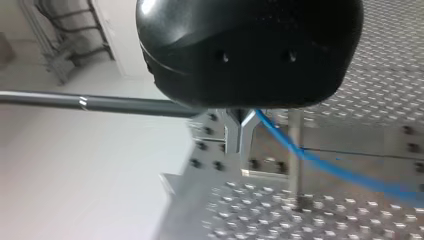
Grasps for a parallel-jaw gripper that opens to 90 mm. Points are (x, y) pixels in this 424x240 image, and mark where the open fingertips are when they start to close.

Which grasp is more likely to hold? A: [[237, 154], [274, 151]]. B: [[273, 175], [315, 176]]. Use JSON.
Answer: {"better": "B", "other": "misses"}

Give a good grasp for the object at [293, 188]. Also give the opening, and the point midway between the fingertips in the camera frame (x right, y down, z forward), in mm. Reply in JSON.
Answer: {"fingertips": [[278, 172], [310, 172]], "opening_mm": 31, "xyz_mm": [80, 46, 306]}

